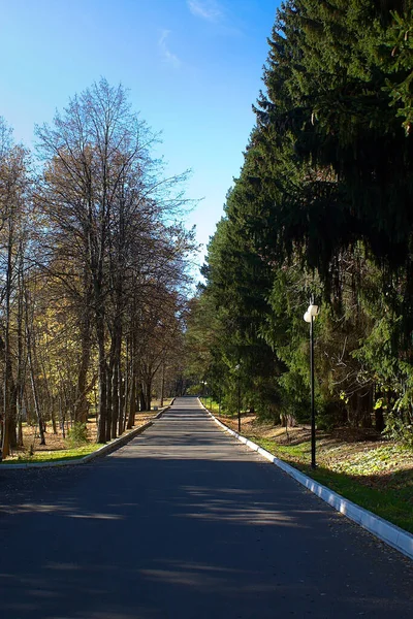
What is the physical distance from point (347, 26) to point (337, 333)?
31.5ft

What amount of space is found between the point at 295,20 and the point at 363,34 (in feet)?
26.7

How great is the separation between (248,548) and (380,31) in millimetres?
9109

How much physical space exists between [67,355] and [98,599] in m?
22.6

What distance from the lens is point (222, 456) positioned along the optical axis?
20312 mm

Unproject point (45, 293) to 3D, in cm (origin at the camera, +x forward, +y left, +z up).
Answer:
(2531, 650, 65)

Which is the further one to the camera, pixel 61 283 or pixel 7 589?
pixel 61 283

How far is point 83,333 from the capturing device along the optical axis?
978 inches

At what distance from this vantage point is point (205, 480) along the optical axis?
14.0 m

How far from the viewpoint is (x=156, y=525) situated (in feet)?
28.5

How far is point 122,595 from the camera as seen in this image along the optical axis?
545 cm

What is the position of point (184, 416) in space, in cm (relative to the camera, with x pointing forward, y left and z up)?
(5675, 201, -970)

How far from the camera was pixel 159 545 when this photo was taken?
24.4ft

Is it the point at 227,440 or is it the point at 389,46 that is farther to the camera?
the point at 227,440

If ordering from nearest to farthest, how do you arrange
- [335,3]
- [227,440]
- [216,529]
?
1. [216,529]
2. [335,3]
3. [227,440]

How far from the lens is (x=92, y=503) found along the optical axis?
34.3 ft

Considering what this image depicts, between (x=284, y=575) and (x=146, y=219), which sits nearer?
(x=284, y=575)

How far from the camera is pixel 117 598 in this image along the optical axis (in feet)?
17.6

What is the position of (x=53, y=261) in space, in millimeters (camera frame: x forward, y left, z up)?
(24094, 5908, 1850)

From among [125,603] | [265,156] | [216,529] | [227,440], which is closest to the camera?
[125,603]

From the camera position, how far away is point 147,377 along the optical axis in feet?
201

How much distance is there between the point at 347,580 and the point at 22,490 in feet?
26.7

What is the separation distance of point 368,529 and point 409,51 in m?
6.21
